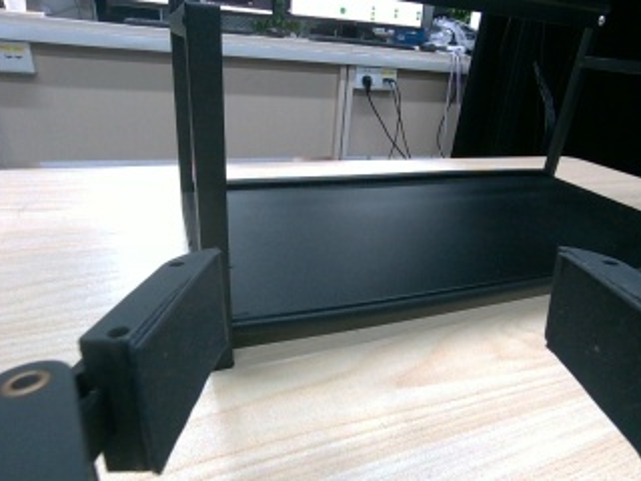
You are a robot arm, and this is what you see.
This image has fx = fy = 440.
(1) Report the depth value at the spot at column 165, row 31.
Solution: 1302mm
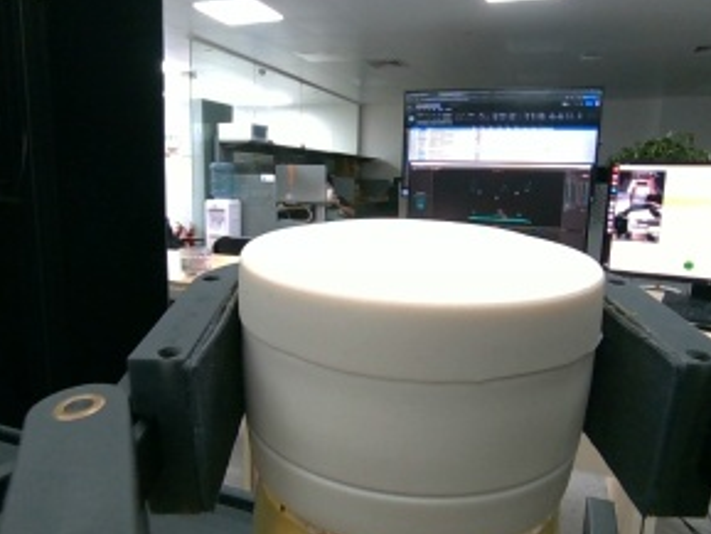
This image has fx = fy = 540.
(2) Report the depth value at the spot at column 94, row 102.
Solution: 1283mm
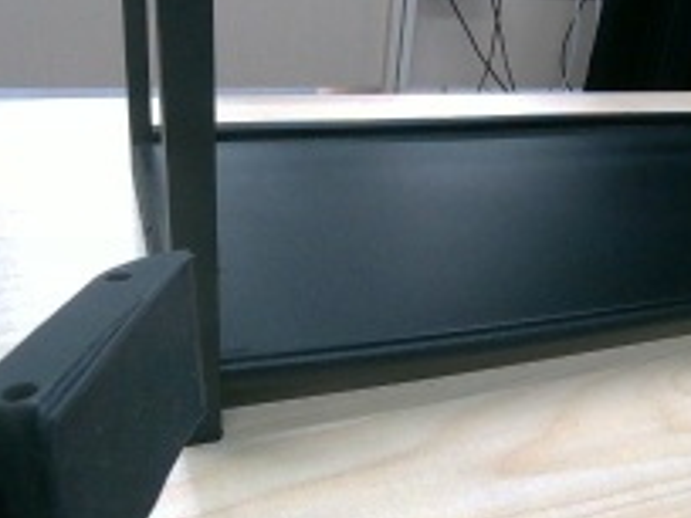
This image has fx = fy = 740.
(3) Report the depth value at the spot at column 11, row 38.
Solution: 1349mm
